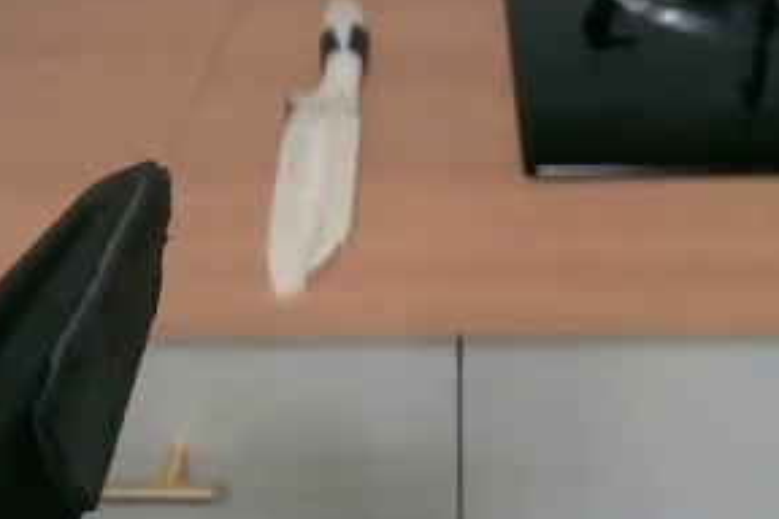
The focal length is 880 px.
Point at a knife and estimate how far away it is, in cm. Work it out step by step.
Position in the image: (315, 160)
Endpoints: (280, 143), (358, 152)
Apparent span = √((358 − 280)² + (152 − 143)²) = 79 px
Physical span ≈ 4.6 cm
Distance = focal length × physical span ÷ apparent span = 880 × 4.6 ÷ 79 = 51.2 cm
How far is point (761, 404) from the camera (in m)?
0.50
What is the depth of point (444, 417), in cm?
51.7
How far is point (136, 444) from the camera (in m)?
0.53
